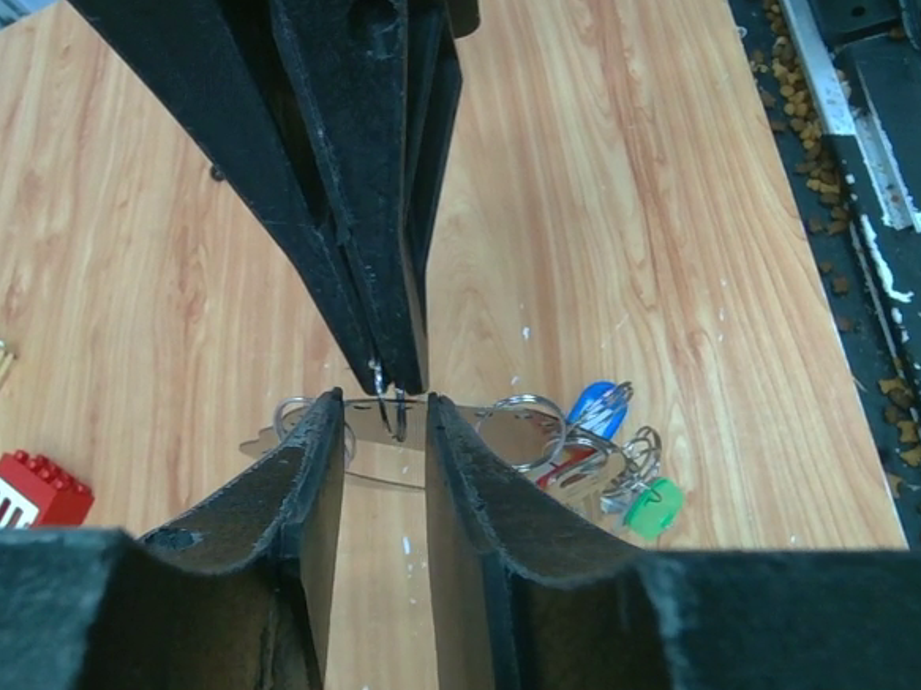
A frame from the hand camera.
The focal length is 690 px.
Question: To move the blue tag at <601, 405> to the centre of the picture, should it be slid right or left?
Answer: Left.

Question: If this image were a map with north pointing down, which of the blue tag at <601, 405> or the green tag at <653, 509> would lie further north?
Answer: The green tag.

